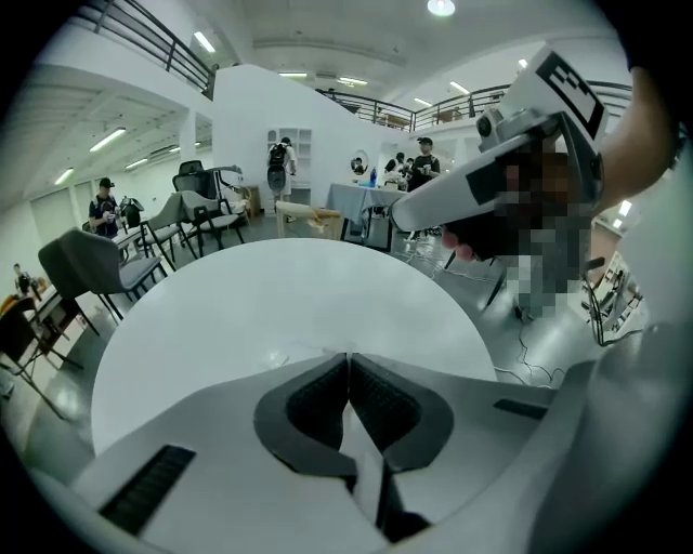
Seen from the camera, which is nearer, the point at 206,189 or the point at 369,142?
the point at 206,189

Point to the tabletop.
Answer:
[283, 291]

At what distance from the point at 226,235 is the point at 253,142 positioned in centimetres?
237.6

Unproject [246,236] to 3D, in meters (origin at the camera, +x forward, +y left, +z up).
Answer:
(2.304, 1.565, 0.577)

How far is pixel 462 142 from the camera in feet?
9.66

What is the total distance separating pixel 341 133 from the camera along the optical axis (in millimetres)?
3230

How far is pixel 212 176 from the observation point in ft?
6.60

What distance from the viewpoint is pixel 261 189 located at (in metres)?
3.37

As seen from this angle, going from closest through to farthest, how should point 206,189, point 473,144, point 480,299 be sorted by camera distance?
1. point 480,299
2. point 206,189
3. point 473,144

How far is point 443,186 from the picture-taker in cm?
9.2

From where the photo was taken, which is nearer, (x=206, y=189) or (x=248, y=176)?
(x=206, y=189)

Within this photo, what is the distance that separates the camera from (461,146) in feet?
9.91

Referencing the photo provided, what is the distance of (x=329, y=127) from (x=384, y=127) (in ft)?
8.95

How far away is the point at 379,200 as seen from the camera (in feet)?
4.83

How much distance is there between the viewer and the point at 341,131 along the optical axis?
3.20m

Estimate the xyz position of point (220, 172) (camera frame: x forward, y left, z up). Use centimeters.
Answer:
(212.5, 214.9, 172.1)

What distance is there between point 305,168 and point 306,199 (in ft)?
2.43

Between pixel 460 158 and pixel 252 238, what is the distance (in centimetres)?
500.8
